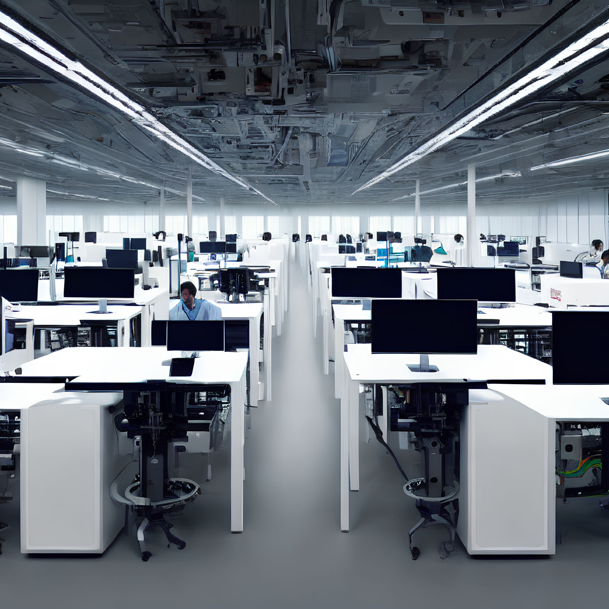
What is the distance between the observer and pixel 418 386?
10.4ft

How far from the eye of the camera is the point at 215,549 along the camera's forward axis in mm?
3176

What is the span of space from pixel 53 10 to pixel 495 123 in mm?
6283

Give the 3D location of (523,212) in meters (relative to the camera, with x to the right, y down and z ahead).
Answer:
(12.29, -5.13, 32.38)

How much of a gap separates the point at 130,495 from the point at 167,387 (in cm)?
66

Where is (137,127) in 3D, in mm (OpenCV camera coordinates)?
(-2604, -2748, 9000)

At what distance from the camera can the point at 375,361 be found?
3676 millimetres

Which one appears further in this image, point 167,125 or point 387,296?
point 167,125

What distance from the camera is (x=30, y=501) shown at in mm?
3010

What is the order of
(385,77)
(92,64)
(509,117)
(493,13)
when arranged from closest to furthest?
(493,13), (92,64), (385,77), (509,117)

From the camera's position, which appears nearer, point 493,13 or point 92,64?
point 493,13

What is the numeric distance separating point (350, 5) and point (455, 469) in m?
3.33

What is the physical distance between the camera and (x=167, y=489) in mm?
3336

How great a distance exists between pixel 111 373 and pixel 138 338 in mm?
4264

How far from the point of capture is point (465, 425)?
121 inches

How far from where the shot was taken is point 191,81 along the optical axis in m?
6.35

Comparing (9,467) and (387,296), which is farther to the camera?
(387,296)

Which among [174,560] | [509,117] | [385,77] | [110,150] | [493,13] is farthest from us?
[110,150]

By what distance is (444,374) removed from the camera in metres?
3.27

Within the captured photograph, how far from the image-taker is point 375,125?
889 centimetres

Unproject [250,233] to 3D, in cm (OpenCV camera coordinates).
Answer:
(-319, -421, 3403)

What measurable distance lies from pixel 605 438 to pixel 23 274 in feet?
17.6

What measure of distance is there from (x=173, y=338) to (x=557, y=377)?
2.17 meters
